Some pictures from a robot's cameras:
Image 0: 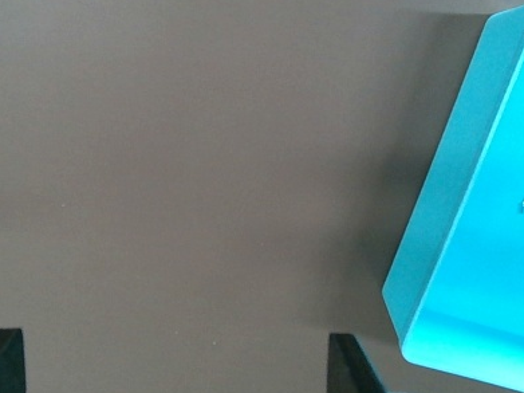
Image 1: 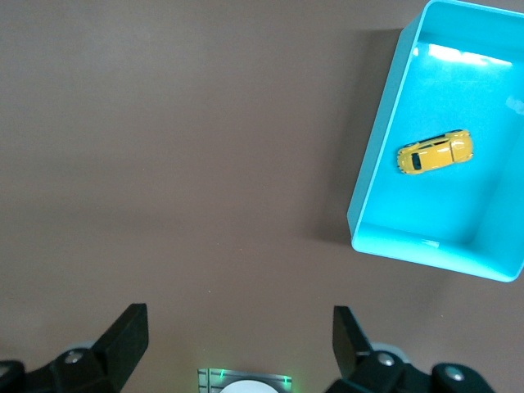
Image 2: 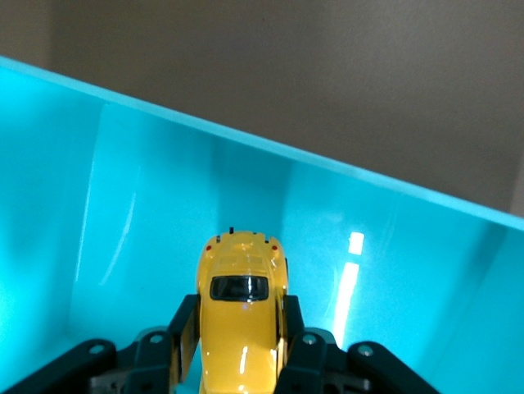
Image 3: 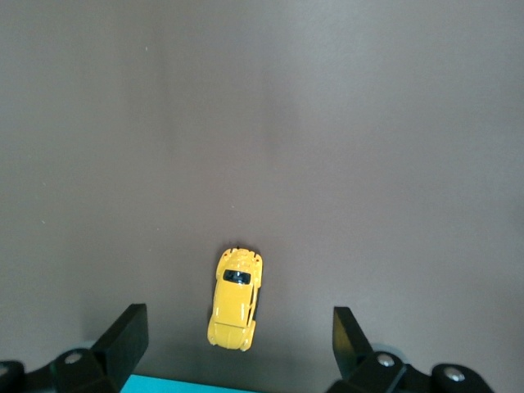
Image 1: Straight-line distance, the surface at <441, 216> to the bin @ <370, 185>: 0.192 meters.
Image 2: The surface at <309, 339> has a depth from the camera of 0.115 meters.
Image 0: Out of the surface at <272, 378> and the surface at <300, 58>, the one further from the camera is the surface at <272, 378>.
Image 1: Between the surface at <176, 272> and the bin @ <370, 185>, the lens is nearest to the bin @ <370, 185>.
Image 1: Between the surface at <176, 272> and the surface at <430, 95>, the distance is 0.525 meters.
